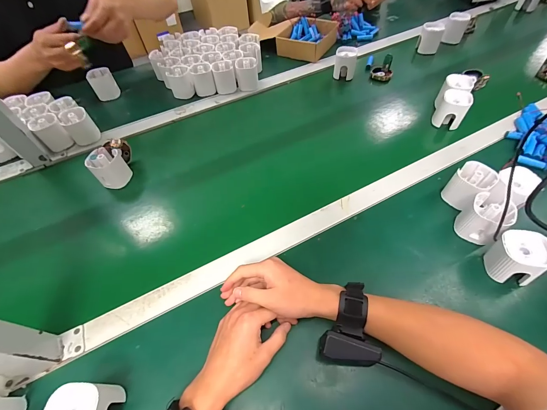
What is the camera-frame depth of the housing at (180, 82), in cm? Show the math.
Opposite edges: (175, 65), (186, 99)
Real span parallel to the image plane ≈ 9.6 cm
Span in the image = √((186 − 175)² + (99 − 65)²) = 36 px
Focal length ≈ 270 px
Depth = focal length × real span ÷ span in the image = 270 × 9.6 ÷ 36 = 72.0 cm
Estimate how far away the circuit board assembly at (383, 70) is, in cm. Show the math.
Opposite edges: (387, 53), (387, 81)
Real span parallel to the image plane ≈ 7.7 cm
Span in the image = 81 − 53 = 28 px
Depth = focal length × real span ÷ span in the image = 270 × 7.7 ÷ 28 = 74.2 cm
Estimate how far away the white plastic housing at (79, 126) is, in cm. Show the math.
Opposite edges: (66, 109), (92, 143)
Real span parallel to the image plane ≈ 10.0 cm
Span in the image = √((92 − 66)² + (143 − 109)²) = 43 px
Depth = focal length × real span ÷ span in the image = 270 × 10.0 ÷ 43 = 62.8 cm
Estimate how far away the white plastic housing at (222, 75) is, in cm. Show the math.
Opposite edges: (220, 60), (228, 94)
Real span parallel to the image plane ≈ 9.4 cm
Span in the image = √((228 − 220)² + (94 − 60)²) = 35 px
Depth = focal length × real span ÷ span in the image = 270 × 9.4 ÷ 35 = 72.5 cm
